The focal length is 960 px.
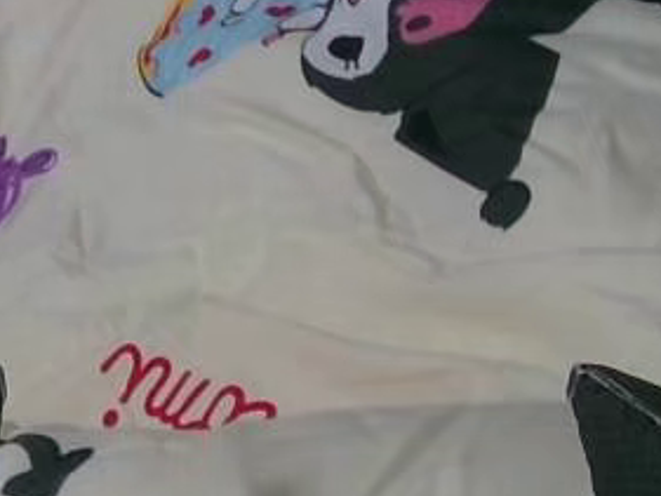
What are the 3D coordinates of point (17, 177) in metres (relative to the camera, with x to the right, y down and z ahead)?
(-0.163, -0.037, 0.483)

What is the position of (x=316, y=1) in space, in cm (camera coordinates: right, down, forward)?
(-0.7, -10.8, 42.4)

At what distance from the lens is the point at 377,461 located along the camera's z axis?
227 mm

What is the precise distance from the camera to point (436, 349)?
0.822ft

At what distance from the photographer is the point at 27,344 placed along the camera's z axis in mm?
379

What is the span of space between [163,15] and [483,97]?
0.819ft

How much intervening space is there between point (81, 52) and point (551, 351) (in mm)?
380

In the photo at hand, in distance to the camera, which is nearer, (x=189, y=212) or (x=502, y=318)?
(x=502, y=318)

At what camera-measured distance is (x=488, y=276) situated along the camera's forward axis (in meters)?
0.260

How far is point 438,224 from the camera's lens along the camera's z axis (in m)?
0.290

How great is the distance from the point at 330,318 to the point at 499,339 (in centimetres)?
6.4

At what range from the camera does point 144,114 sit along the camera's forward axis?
1.483 feet

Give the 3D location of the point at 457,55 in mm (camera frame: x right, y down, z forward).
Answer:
(43, -66, 340)

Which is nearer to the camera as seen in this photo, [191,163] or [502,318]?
[502,318]

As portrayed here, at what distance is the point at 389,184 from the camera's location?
0.322 meters

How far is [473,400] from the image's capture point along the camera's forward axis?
238 millimetres

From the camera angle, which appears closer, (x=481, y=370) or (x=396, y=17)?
(x=481, y=370)

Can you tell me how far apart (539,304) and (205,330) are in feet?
0.408

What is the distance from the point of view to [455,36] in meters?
0.347

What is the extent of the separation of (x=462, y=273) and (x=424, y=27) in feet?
0.423

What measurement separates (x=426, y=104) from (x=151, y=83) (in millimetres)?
183
